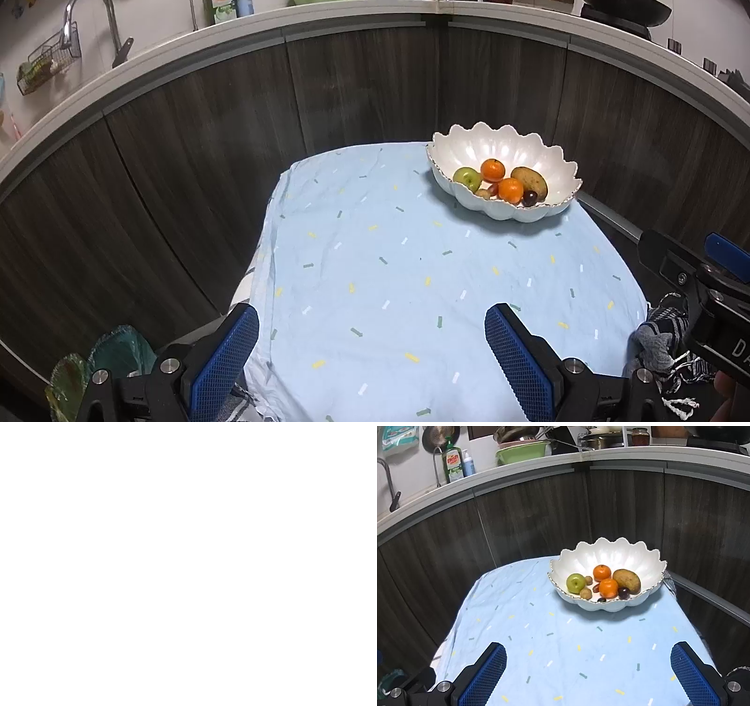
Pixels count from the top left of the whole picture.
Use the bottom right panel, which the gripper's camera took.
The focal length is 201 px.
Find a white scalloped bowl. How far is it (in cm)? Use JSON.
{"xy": [628, 556], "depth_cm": 56.4}
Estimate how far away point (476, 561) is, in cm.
64.2
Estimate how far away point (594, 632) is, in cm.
39.5
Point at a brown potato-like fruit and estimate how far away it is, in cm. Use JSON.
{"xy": [627, 580], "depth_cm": 45.9}
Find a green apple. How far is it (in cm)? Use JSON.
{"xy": [576, 583], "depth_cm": 46.8}
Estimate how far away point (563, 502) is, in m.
0.749
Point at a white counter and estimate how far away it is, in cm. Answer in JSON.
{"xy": [618, 459], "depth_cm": 56.6}
